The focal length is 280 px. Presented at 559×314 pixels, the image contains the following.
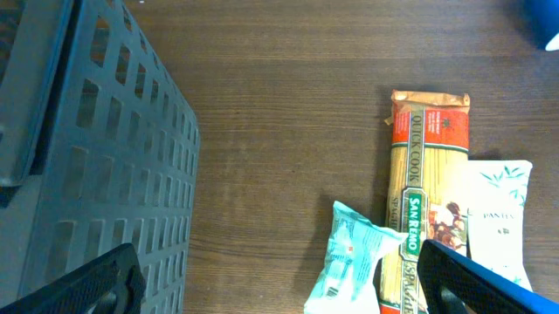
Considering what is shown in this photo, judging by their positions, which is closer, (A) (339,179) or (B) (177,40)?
(A) (339,179)

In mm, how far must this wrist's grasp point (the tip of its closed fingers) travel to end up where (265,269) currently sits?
270

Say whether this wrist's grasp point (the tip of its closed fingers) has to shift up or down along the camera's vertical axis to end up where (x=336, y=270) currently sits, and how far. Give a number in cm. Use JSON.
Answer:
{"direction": "down", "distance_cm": 9.0}

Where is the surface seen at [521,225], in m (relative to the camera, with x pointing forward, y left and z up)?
(0.318, -0.273, -0.077)

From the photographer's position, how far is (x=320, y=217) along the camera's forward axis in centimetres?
35.2

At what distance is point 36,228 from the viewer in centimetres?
11.5

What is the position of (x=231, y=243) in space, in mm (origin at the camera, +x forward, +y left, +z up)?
(354, 61, -107)

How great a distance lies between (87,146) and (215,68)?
290 mm

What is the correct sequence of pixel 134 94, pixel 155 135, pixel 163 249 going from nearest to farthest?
pixel 134 94, pixel 155 135, pixel 163 249

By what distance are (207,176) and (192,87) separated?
13.2 cm

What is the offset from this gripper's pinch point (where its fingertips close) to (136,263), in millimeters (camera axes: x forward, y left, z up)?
(3, 49, -3)

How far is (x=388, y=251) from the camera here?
0.304 metres

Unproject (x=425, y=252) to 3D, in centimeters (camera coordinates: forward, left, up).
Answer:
(8.8, -4.6, -3.0)

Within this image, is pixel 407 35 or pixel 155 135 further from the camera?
pixel 407 35

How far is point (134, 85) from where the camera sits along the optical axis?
191 millimetres

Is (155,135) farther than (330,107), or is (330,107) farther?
(330,107)

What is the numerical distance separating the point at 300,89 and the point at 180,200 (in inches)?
8.36

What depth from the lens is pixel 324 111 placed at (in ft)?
1.249

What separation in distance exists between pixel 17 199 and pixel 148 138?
0.352 ft

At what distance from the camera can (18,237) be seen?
112 millimetres

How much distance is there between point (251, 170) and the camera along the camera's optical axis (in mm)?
371

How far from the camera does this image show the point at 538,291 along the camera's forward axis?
0.316 metres

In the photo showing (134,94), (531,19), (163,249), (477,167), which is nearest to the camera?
(134,94)

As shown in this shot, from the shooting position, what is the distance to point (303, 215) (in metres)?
0.354

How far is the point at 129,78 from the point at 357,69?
29.9cm

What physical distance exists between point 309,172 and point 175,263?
0.187m

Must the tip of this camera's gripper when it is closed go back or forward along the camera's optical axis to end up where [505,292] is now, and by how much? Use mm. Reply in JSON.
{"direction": "back", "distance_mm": 33}
